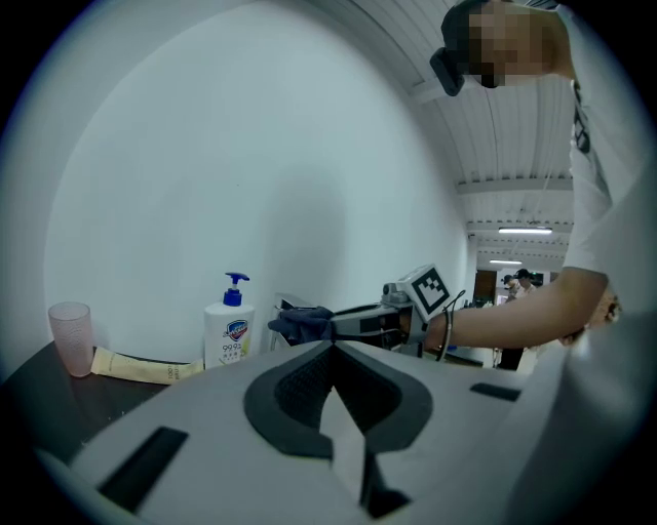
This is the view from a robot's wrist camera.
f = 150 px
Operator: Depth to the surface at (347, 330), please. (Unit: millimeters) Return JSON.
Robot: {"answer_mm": 210}
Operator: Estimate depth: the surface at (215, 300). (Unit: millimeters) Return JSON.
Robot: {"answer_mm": 267}
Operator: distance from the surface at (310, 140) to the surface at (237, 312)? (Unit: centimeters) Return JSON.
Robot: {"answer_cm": 46.7}
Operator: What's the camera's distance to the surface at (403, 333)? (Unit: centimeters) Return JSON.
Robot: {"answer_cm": 20.1}
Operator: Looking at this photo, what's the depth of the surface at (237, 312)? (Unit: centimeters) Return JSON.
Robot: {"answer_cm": 22.8}
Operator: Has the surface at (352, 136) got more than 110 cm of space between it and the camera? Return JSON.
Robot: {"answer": false}
